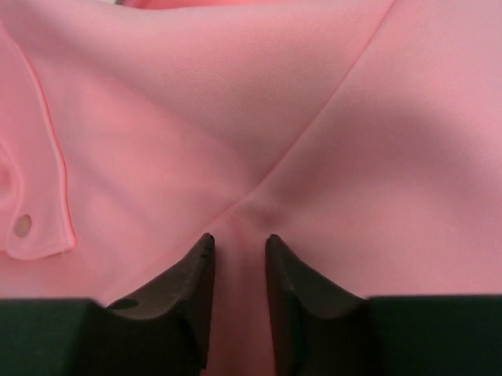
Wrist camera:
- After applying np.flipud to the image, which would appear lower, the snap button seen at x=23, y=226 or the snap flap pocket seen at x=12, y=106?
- The snap flap pocket
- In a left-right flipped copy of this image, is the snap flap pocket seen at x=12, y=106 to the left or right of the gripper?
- Right
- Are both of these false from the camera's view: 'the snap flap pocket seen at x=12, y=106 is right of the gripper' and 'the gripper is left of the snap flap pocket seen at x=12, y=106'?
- Yes
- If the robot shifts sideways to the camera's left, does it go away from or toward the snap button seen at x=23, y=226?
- Toward
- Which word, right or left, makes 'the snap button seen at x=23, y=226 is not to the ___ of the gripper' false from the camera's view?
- Left
